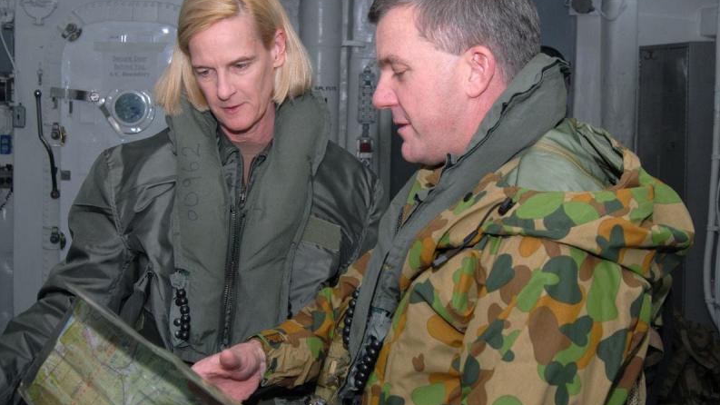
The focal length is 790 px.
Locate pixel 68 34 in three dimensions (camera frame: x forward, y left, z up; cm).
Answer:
(461, 173, 100)

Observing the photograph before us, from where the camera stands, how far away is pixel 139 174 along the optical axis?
2153mm

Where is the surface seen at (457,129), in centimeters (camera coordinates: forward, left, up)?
(151, -19, 14)

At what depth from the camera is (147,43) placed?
462 cm

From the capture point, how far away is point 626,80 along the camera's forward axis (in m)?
5.59

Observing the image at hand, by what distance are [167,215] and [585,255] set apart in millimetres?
1300

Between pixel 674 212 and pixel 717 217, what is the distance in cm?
389

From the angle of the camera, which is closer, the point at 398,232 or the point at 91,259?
the point at 398,232

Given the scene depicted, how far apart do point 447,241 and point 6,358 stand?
3.75ft

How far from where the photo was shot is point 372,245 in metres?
2.32

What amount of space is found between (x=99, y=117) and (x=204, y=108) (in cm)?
271

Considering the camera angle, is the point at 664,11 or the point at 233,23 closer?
the point at 233,23

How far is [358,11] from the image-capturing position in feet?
18.0

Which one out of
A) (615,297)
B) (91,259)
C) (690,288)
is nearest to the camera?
(615,297)

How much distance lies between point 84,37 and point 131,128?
599 mm

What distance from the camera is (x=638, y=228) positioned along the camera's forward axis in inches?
46.6

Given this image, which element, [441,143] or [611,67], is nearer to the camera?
[441,143]

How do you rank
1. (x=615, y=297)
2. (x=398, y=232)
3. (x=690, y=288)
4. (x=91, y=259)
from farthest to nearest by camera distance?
1. (x=690, y=288)
2. (x=91, y=259)
3. (x=398, y=232)
4. (x=615, y=297)

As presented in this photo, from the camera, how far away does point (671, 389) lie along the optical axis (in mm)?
4535

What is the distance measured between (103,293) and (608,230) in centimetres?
142

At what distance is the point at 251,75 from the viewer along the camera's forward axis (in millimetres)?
2159

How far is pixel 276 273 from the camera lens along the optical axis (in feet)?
7.10

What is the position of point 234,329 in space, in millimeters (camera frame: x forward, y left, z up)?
(2148, 342, -346)
